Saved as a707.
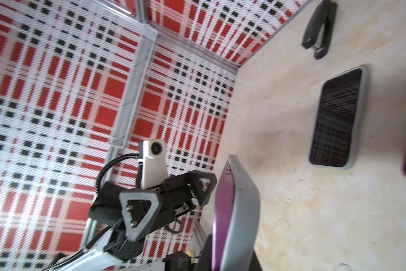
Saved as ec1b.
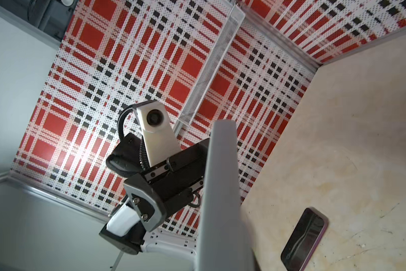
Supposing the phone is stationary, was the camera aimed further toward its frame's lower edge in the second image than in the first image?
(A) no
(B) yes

(A)

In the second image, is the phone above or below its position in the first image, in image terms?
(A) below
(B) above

(A)

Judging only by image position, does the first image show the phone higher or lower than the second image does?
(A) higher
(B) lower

(A)

